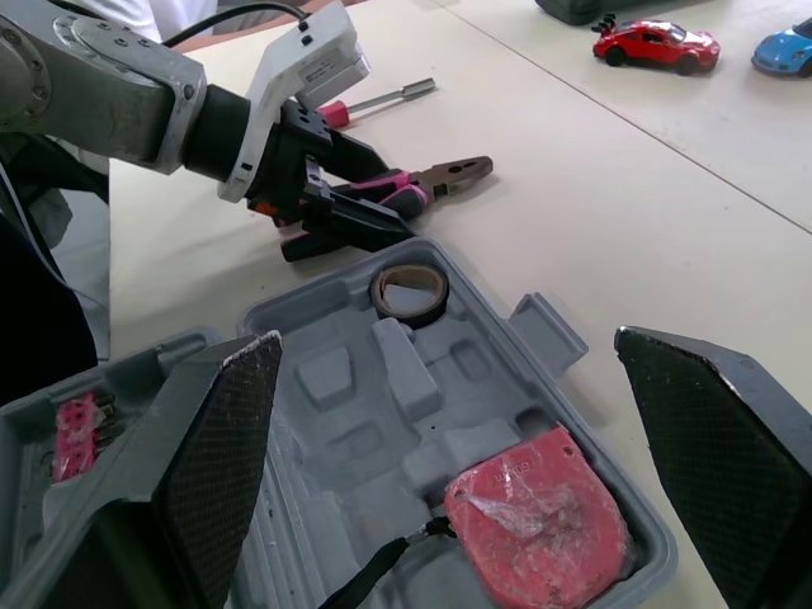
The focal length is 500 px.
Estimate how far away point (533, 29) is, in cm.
50.6
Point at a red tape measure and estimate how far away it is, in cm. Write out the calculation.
Position in the image: (538, 506)
Endpoints: (476, 567), (607, 490)
Size in pixels = √((607 - 476)² + (567 - 490)²) = 152 px
Actual size ≈ 5.5 cm
Distance from the camera = focal length · actual size / size in pixels = 500 · 5.5 / 152 = 18.1 cm
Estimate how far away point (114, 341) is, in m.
0.295
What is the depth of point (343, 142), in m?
0.321
